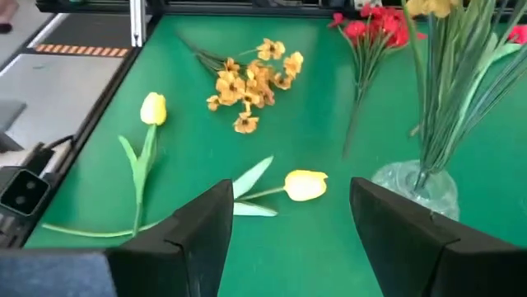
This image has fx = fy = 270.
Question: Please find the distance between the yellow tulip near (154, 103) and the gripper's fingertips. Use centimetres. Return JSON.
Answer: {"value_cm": 31.3}

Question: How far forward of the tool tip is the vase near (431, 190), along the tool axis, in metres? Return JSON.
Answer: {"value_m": 0.085}

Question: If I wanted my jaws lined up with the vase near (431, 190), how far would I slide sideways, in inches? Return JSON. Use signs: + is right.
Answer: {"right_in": 4.7}

